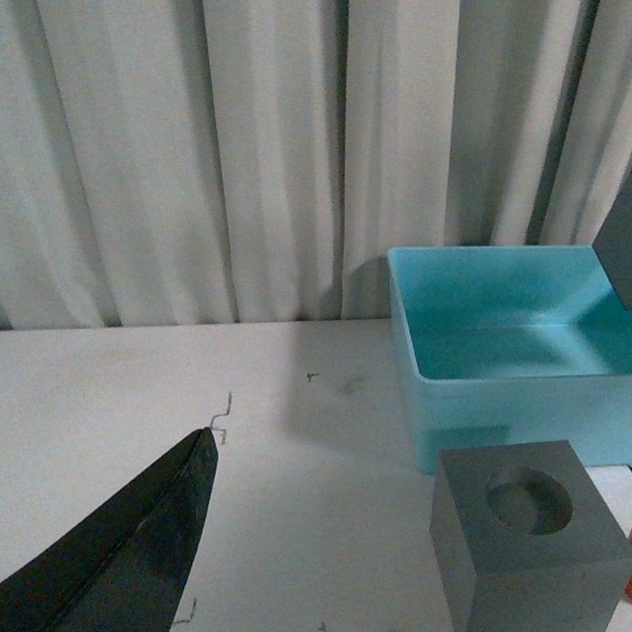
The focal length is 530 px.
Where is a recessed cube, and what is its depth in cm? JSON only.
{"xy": [533, 552], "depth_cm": 27.7}
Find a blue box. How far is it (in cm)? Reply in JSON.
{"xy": [522, 349], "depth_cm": 58.9}
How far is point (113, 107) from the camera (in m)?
0.47
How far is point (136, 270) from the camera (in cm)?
56.7
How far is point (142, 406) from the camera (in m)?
0.50
